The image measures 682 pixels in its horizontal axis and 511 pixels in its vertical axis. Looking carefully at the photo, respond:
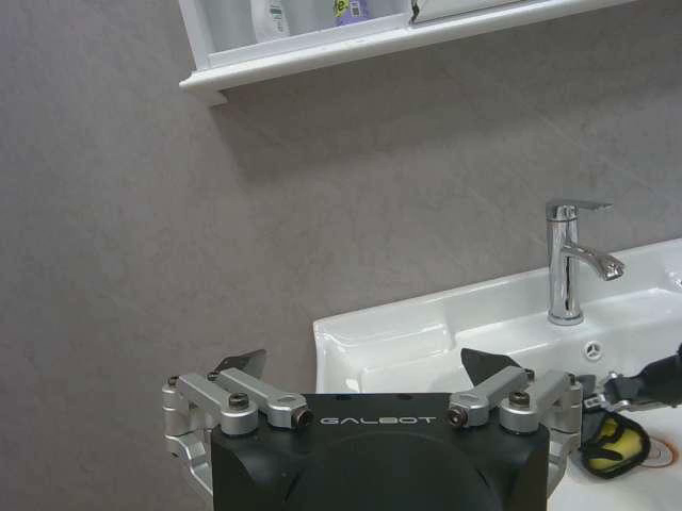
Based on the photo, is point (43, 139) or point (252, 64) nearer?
point (252, 64)

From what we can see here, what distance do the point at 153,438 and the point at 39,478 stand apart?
21.9cm

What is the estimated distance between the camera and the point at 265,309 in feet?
2.289

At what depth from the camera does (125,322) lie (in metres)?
0.690

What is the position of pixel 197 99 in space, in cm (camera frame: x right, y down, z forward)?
(-21.4, -24.0, 62.0)

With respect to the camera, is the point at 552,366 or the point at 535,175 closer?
the point at 552,366

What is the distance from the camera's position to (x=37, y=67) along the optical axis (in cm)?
60.1

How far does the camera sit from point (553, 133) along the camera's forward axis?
2.174 ft

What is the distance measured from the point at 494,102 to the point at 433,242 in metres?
0.235

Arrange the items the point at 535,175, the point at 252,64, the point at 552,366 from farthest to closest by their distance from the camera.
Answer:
the point at 535,175, the point at 552,366, the point at 252,64

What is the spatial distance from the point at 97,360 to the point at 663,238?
98.3cm

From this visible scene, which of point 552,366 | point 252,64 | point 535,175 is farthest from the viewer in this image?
point 535,175

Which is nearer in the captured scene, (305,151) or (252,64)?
(252,64)

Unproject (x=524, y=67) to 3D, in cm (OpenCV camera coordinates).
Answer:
(27.9, -29.6, 63.8)

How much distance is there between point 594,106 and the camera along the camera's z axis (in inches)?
25.90

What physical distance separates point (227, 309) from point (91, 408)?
301mm

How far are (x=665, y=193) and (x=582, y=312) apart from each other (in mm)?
258

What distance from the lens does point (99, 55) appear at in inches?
23.71

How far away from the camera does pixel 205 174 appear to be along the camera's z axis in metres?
0.645

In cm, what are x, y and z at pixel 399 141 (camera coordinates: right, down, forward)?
(8.8, -18.6, 65.0)

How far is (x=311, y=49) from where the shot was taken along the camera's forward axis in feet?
1.675

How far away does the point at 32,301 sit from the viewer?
2.216 feet

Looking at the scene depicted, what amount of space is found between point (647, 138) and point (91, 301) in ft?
3.083
